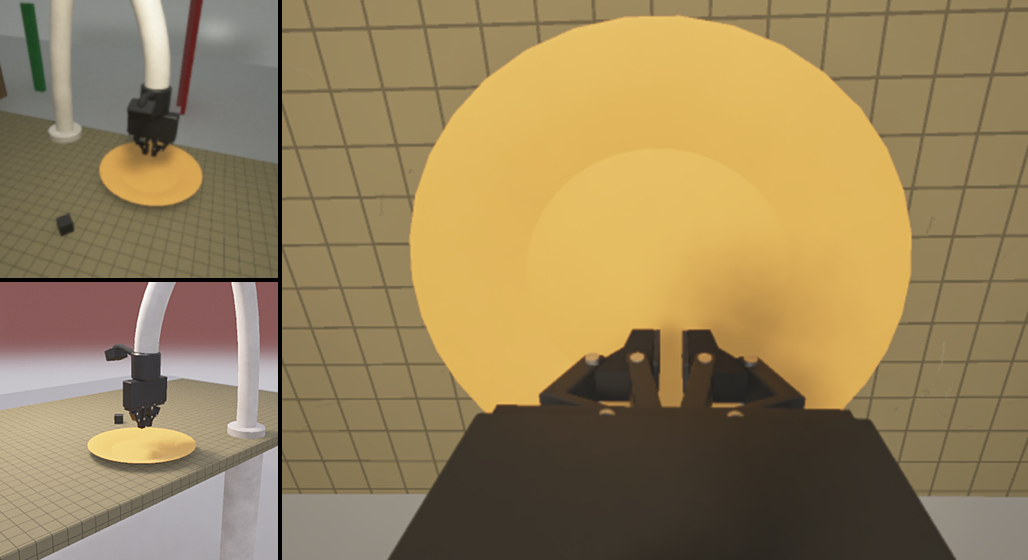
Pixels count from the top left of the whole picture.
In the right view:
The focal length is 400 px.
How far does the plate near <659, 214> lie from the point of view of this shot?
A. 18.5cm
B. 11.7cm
A.
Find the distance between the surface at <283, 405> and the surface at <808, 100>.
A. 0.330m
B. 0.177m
A.
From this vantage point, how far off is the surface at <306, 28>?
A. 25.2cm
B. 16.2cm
B.
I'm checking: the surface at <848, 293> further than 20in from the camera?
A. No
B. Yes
A.
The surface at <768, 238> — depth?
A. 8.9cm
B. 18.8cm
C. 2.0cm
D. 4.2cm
B.
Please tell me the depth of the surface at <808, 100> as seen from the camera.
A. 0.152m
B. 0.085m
A.
